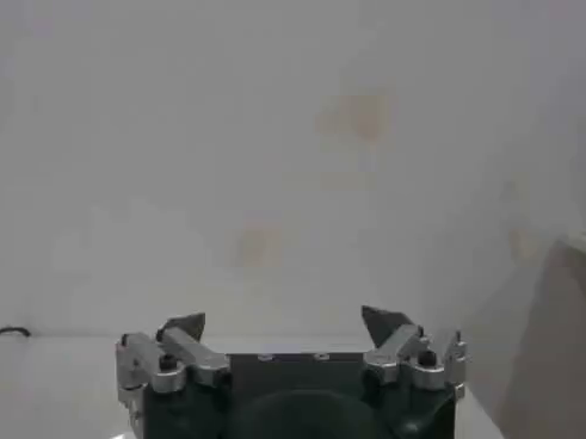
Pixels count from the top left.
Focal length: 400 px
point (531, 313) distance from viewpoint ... 60.5 cm
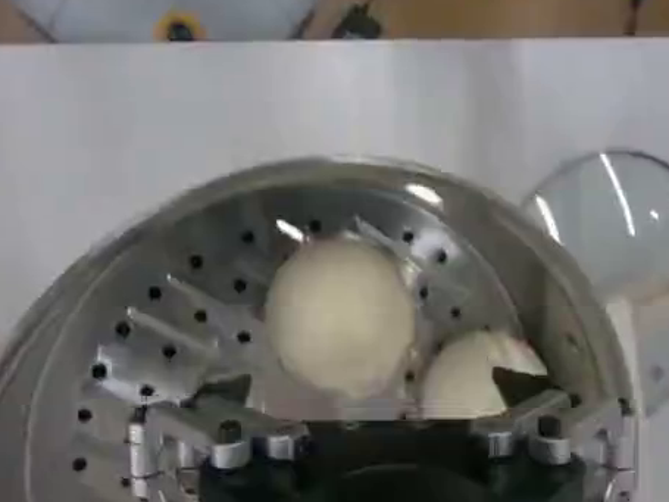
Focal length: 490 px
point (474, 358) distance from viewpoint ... 26.5 cm
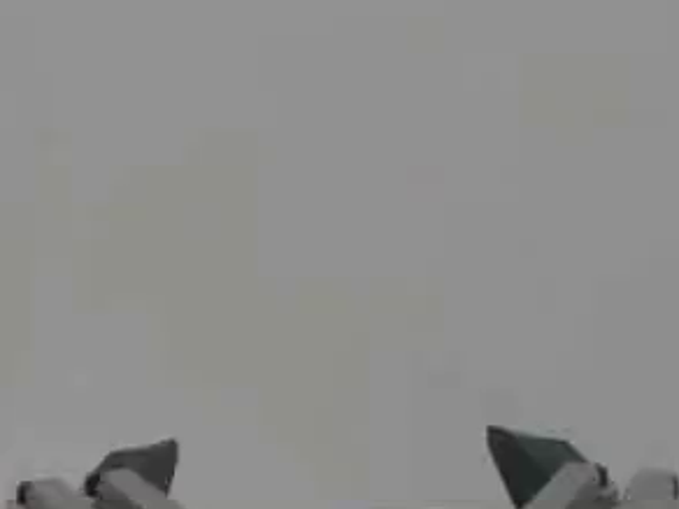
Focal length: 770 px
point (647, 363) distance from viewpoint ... 43.6 cm
